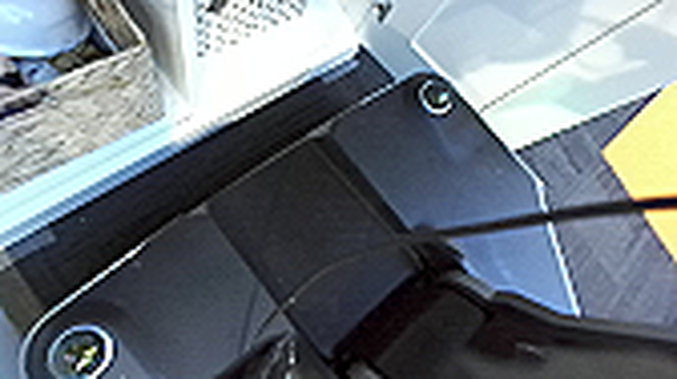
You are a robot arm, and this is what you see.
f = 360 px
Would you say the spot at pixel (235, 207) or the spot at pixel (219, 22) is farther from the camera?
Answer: the spot at pixel (219, 22)
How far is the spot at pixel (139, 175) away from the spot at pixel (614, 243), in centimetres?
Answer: approximately 126.6 centimetres
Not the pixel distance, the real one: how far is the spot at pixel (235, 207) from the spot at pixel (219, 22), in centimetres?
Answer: approximately 36.7 centimetres
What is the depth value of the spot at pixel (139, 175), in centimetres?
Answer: approximately 66.4 centimetres
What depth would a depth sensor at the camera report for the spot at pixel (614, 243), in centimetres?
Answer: approximately 106.2 centimetres
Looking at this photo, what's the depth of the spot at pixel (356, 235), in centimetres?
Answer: approximately 50.0 centimetres
